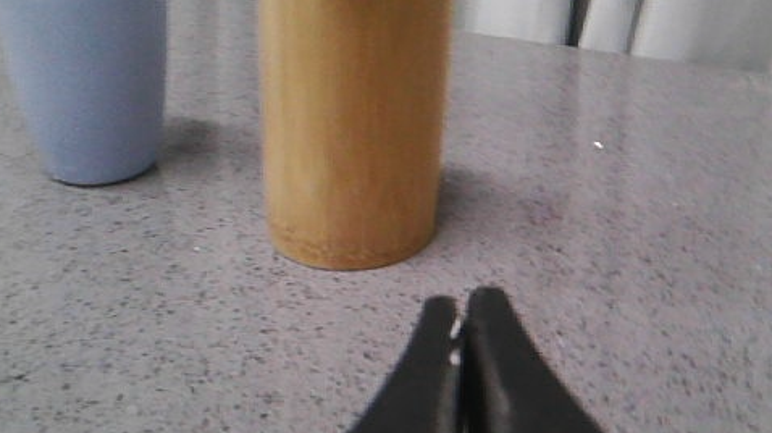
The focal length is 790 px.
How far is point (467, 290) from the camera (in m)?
0.34
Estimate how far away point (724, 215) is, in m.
0.42
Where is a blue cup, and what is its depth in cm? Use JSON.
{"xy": [83, 25], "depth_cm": 35.5}
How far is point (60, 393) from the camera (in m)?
0.27
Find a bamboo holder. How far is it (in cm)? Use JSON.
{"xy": [356, 15], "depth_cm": 29.9}
